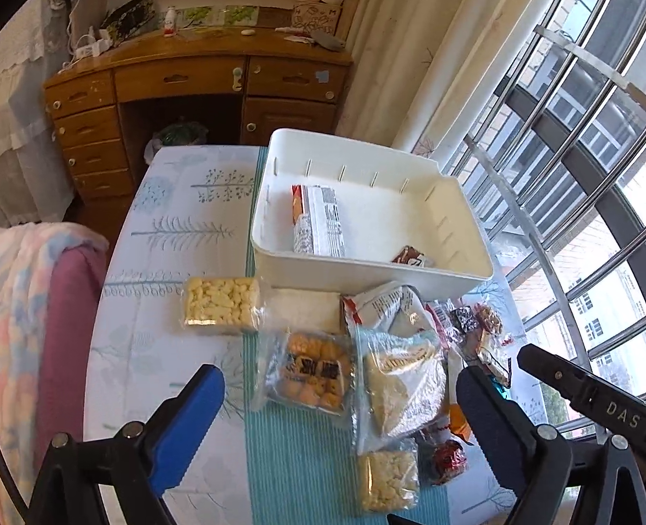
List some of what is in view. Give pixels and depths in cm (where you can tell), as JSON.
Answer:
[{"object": "red candy", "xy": [446, 461], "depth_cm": 25.9}, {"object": "white plastic bin", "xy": [435, 268]}, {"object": "orange cracker pack", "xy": [312, 376], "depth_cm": 28.4}, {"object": "blanket", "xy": [17, 297]}, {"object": "small brown packet", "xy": [411, 259]}, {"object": "silver-and-red packet", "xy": [319, 220], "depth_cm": 39.9}]

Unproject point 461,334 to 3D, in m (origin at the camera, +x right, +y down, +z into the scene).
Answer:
(0.198, 0.100, 0.379)

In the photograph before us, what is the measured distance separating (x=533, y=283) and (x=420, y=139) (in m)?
0.395

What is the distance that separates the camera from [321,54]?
84.2 cm

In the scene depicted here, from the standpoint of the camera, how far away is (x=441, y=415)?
29.8 cm

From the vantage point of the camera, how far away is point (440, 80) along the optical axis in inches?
17.42

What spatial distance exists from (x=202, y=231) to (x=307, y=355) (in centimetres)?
24.0

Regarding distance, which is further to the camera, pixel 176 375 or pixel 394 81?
pixel 394 81

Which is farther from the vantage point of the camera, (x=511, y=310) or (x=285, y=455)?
(x=511, y=310)

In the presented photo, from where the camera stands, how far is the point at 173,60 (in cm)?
72.3

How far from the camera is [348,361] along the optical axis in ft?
0.981

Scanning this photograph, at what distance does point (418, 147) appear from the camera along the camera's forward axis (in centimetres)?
58.0

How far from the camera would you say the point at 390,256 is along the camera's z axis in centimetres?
44.7

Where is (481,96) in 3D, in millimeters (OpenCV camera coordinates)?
(290, -322, 436)

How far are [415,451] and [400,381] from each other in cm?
8.8

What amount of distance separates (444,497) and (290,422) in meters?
0.217

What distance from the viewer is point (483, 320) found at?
1.283ft

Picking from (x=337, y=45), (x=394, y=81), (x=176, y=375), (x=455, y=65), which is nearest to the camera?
(x=176, y=375)
